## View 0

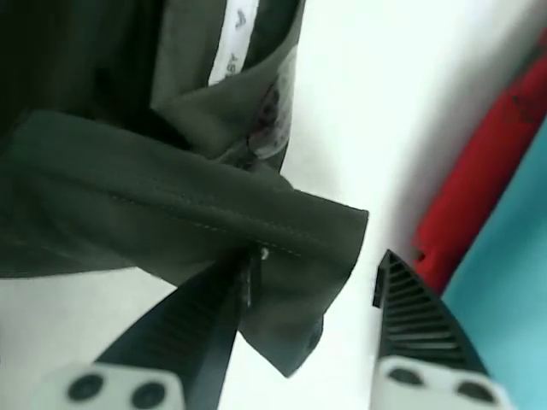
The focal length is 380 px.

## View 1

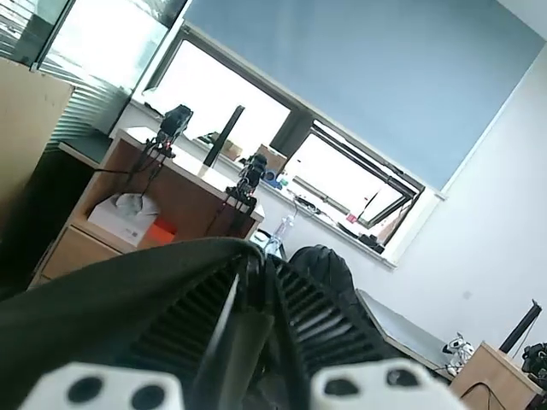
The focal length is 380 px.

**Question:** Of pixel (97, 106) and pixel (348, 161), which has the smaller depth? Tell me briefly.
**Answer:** Pretty sure it's pixel (97, 106).

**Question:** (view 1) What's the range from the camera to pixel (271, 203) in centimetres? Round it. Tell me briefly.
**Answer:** I'd say 291 centimetres.

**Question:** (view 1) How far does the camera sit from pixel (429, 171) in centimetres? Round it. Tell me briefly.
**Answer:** Its depth is about 273 centimetres.

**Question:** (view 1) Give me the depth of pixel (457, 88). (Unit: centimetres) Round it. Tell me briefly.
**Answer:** Its depth is about 262 centimetres.

